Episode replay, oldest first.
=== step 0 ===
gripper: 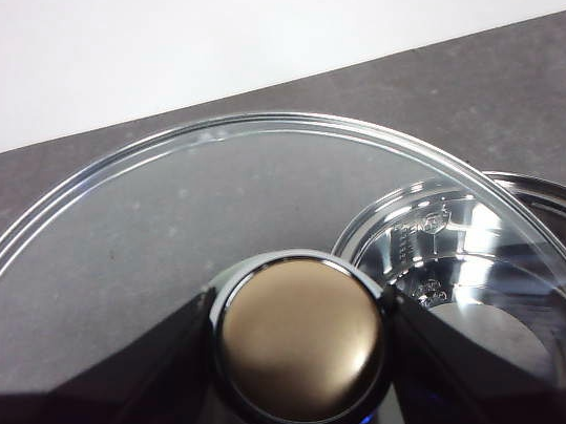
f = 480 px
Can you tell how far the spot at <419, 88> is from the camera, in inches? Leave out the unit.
29.5
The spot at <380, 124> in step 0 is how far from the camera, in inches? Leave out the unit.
27.6
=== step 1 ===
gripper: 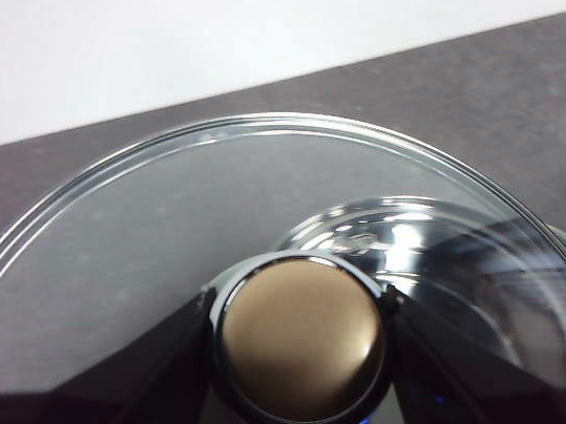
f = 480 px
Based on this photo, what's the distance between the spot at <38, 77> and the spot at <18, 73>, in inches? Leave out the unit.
1.0
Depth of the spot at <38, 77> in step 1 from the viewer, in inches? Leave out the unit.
26.9
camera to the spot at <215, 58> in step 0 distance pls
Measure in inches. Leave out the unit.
29.5
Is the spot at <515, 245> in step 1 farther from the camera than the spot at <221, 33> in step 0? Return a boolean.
False
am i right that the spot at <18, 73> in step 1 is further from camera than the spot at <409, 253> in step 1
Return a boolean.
True
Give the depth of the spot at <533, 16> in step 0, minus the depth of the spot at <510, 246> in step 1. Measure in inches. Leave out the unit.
25.0
